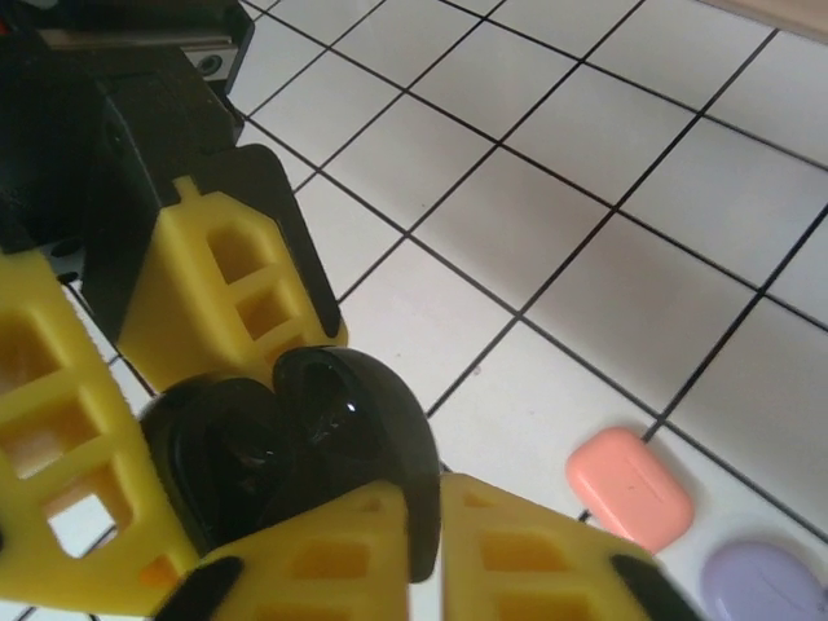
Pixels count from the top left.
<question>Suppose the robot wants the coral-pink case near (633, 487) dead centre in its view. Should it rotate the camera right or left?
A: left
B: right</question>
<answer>B: right</answer>
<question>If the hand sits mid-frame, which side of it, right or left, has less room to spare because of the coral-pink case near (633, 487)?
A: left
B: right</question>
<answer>B: right</answer>
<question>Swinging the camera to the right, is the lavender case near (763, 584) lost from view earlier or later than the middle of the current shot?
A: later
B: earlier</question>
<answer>A: later</answer>
